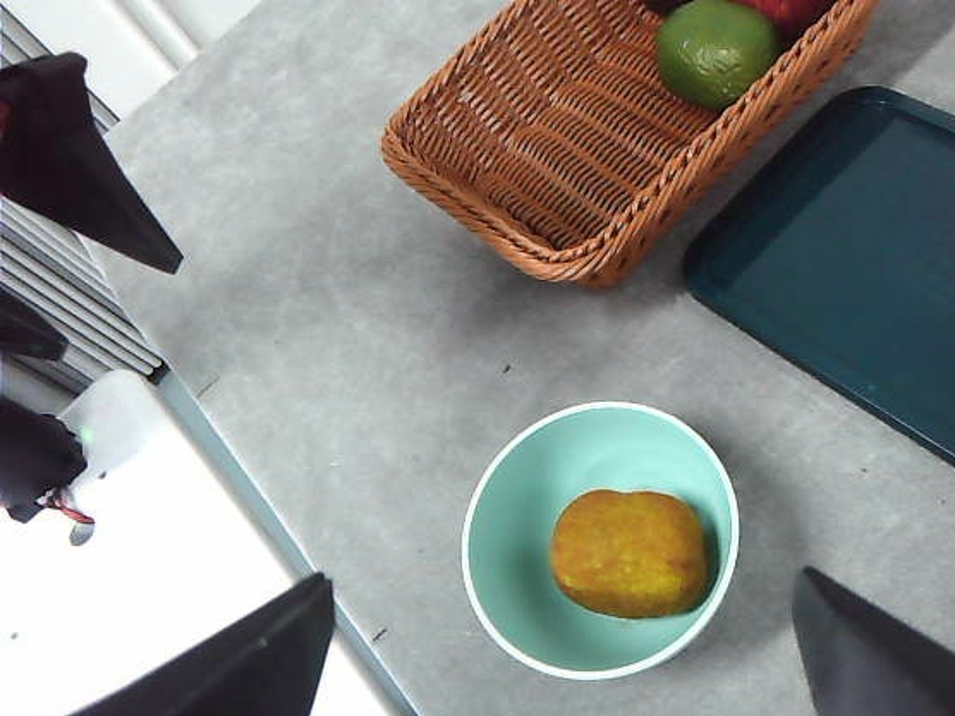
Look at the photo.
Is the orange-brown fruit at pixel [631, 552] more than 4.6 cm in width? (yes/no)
yes
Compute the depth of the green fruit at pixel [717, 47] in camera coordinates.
approximately 41.7 cm
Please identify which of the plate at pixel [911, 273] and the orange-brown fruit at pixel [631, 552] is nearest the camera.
the orange-brown fruit
